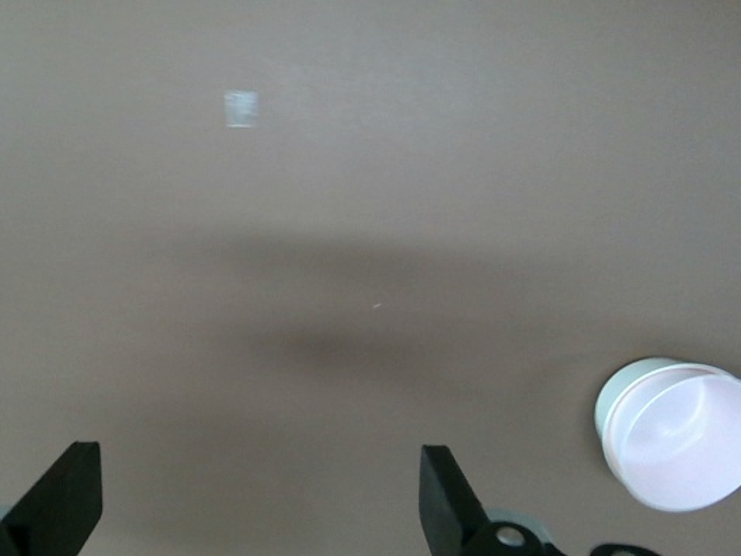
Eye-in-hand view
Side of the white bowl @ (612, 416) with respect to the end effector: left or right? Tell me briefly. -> For alignment with the white bowl @ (612, 416), the direction of travel is right.
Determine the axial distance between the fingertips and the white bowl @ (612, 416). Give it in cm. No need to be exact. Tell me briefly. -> Looking down the gripper's axis, the fingertips are behind the white bowl @ (612, 416) by 28 centimetres.
